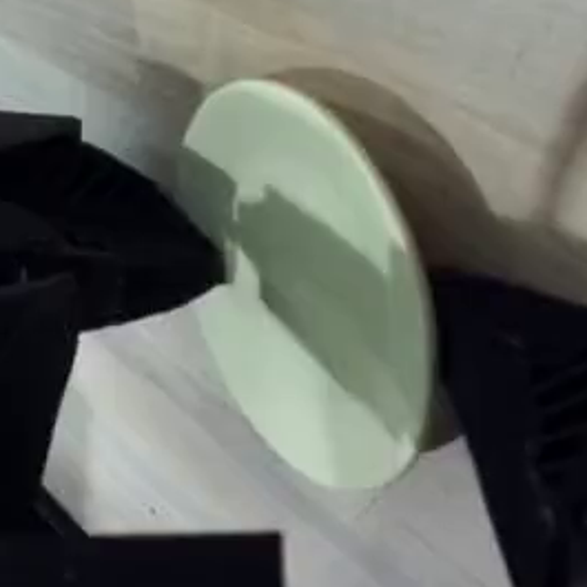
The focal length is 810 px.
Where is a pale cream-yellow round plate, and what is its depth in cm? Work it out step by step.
Position in the image: (317, 320)
Edge pixels: (257, 81), (358, 485)
Apparent size = √((358 − 257)² + (485 − 81)²) = 416 px
True size ≈ 10.9 cm
Depth = focal length × true size ÷ apparent size = 810 × 10.9 ÷ 416 = 21.2 cm
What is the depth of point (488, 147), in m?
0.184
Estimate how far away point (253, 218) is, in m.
0.232
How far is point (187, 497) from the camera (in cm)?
33.1
